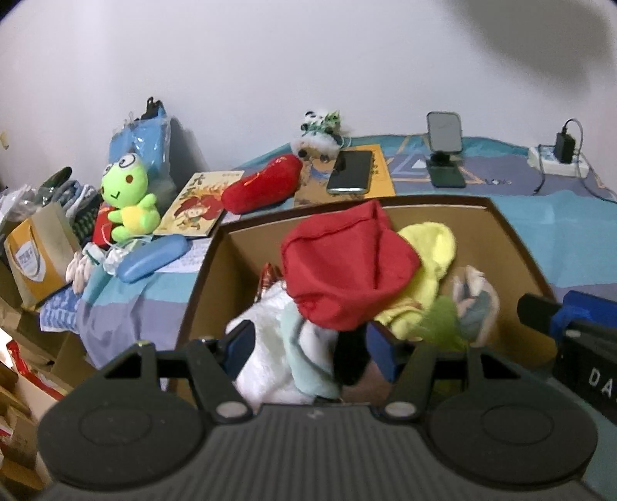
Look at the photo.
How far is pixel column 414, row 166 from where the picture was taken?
56.1 cm

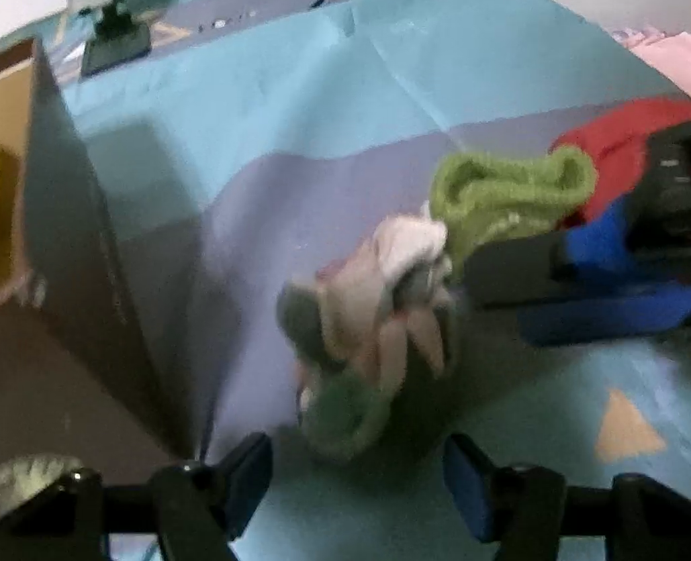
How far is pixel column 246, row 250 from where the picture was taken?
23.1 cm

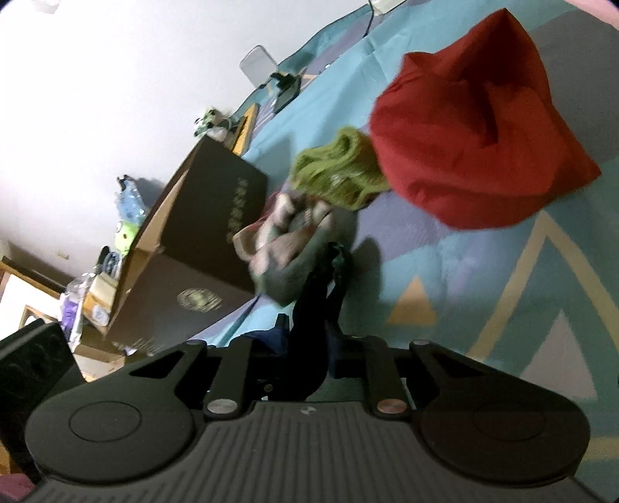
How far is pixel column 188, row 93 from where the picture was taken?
63.2 cm

